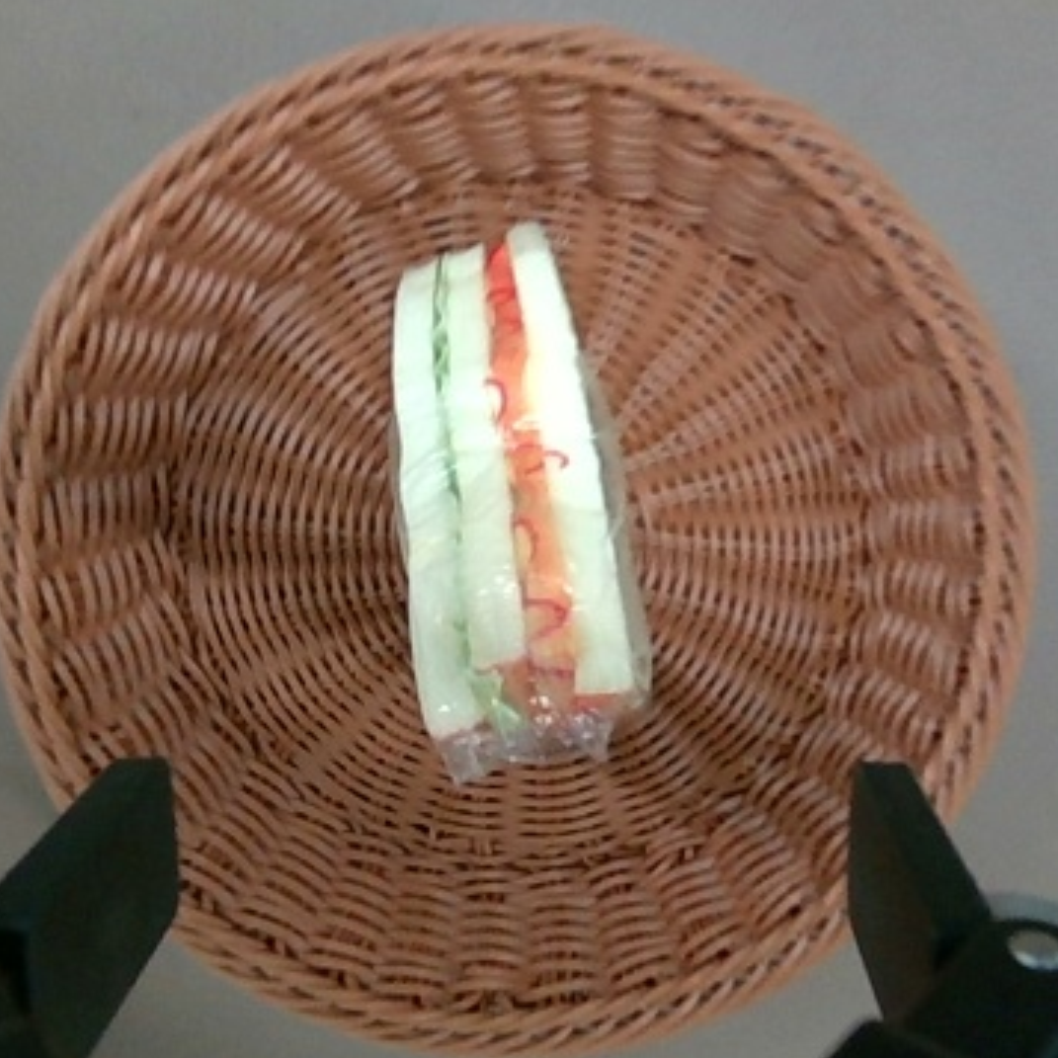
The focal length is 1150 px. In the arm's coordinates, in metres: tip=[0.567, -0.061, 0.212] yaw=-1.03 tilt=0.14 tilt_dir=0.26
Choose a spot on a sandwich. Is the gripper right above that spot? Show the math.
Sandwich: pixel (511, 499)
Spot straight below the gripper: (533, 640)
Error right in the image ≈ -0.005 m
Error up in the image ≈ 0.029 m
Image right, in the arm's axes = (cos(yaw), sin(yaw)) = (cos(-1.03), sin(-1.03)) = (0.515, -0.857)
Image up, in the arm's axes = (-sin(yaw), cos(yaw)) = (0.857, 0.515)
Move = error right · image right + error up · image up = -0.005 · (0.515, -0.857) + 0.029 · (0.857, 0.515) = (0.022, 0.019) m
Goal = tip + move = (0.567, -0.061) + (0.022, 0.019) = (0.589, -0.042) m
Distance to move = √(0.022² + 0.019²) = 0.029 m
Lined up (within 0.02 m)? 0.029 ≥ 0.02, so no
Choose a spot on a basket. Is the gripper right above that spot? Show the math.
Basket: pixel (837, 368)
Spot straight below the gripper: (533, 640)
Error right in the image ≈ 0.093 m
Error up in the image ≈ 0.057 m
Image right, in the arm's axes = (cos(yaw), sin(yaw)) = (cos(-1.03), sin(-1.03)) = (0.515, -0.857)
Image up, in the arm's axes = (-sin(yaw), cos(yaw)) = (0.857, 0.515)
Move = error right · image right + error up · image up = 0.093 · (0.515, -0.857) + 0.057 · (0.857, 0.515) = (0.097, -0.050) m
Goal = tip + move = (0.567, -0.061) + (0.097, -0.050) = (0.664, -0.111) m
Distance to move = √(0.097² + (-0.050)²) = 0.109 m
Lined up (within 0.02 m)? 0.109 ≥ 0.02, so no
